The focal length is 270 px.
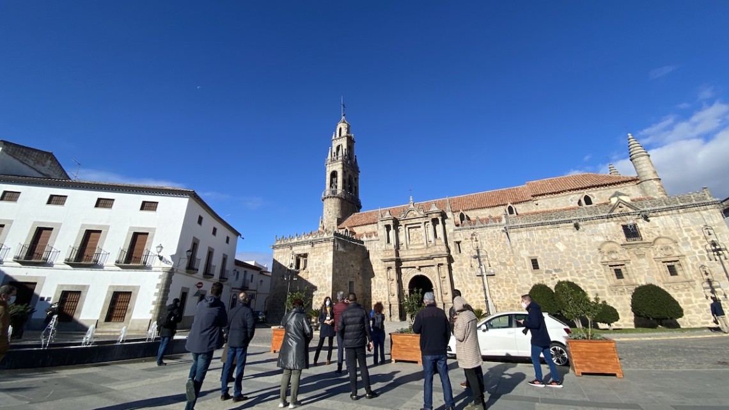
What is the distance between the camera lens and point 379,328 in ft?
28.5

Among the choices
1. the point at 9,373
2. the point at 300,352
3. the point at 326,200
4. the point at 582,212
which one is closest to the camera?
the point at 300,352

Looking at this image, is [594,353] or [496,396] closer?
[496,396]

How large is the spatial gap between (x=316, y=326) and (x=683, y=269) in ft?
77.3

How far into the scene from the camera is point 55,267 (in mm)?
15648

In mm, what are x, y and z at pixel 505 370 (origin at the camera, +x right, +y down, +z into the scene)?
(3675, 4317, 7141)

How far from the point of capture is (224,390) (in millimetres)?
4844

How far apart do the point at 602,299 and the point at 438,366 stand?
818 inches

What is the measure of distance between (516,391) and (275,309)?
71.6 ft

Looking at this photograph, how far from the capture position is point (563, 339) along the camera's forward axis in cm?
742

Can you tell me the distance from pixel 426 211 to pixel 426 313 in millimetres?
21675

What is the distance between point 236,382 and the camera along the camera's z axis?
184 inches

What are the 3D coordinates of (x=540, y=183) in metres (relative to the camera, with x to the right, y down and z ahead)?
(17.26, -2.13, 26.84)

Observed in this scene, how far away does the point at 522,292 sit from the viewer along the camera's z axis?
20.6 m

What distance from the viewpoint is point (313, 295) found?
75.4ft

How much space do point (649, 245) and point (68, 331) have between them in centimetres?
3521

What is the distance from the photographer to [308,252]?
2436 cm

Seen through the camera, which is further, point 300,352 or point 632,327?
point 632,327

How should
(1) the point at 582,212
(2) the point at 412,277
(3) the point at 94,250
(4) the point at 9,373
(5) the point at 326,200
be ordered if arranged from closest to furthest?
1. (4) the point at 9,373
2. (3) the point at 94,250
3. (1) the point at 582,212
4. (2) the point at 412,277
5. (5) the point at 326,200

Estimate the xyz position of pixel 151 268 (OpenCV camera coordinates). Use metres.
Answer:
(-12.64, 3.76, 16.28)

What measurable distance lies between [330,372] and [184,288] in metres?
15.2

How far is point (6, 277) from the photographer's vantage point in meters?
15.3

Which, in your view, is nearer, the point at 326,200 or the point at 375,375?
the point at 375,375
